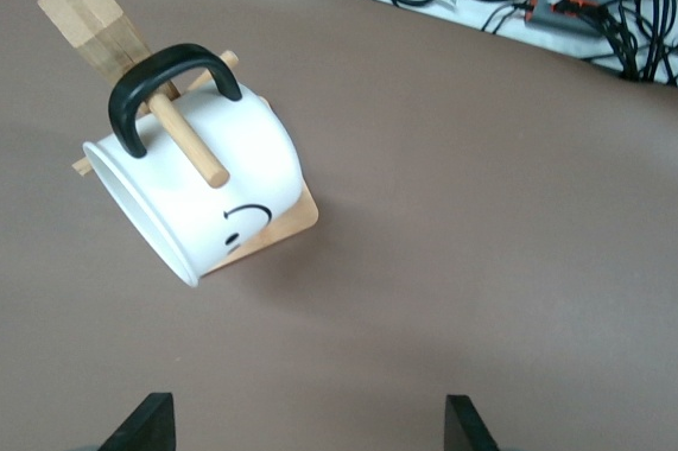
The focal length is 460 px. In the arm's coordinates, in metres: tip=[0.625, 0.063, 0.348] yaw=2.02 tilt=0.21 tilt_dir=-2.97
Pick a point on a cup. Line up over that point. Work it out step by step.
Cup: at (194, 223)
Going straight down, the gripper lands at: (312, 338)
Error right in the picture ≈ -0.056 m
Error up in the picture ≈ 0.080 m
Picture right, in the arm's axes = (cos(yaw), sin(yaw)) = (cos(2.02), sin(2.02)) = (-0.434, 0.901)
Picture up, in the arm's axes = (-sin(yaw), cos(yaw)) = (-0.901, -0.434)
Move = error right × picture right + error up × picture up = -0.056 × (-0.434, 0.901) + 0.080 × (-0.901, -0.434) = (-0.048, -0.085) m
New position = tip + move = (0.625, 0.063) + (-0.048, -0.085) = (0.577, -0.022) m
Distance to move = √((-0.048)² + (-0.085)²) = 0.098 m
Already lined up (within 0.02 m)? 0.098 ≥ 0.02, so no
